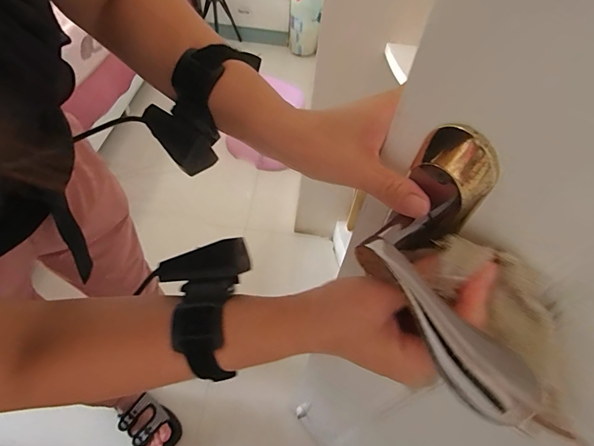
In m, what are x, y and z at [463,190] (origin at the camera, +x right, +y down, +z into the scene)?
(0.095, -0.019, 0.211)

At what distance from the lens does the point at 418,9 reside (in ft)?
2.314

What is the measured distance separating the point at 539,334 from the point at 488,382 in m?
0.042

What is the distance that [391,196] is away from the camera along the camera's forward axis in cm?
23.8

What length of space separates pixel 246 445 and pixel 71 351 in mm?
981

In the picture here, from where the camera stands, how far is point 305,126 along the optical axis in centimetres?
25.8

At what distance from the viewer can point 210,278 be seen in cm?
28.9

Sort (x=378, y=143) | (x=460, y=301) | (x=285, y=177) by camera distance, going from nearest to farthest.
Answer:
(x=460, y=301) → (x=378, y=143) → (x=285, y=177)

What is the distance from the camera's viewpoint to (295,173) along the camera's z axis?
1.573 m

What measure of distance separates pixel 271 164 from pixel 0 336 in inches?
55.04

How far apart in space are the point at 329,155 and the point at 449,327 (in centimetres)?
12.8

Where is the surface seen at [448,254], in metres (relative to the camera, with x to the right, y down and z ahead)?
(0.089, 0.019, 0.218)

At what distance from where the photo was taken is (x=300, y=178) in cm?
157.2

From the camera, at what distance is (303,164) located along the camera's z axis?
0.266 meters

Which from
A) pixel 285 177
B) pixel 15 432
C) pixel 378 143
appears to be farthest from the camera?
pixel 285 177

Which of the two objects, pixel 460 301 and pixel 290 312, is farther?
pixel 290 312

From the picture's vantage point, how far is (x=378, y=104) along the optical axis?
0.817 feet

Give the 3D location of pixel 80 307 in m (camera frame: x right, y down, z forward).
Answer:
(-0.166, 0.065, 0.285)

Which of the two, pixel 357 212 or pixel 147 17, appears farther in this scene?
pixel 357 212

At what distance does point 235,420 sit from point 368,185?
1082mm

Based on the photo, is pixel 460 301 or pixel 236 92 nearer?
pixel 460 301

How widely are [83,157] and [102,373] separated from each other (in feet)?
1.053

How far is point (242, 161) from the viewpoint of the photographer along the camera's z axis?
5.262 feet
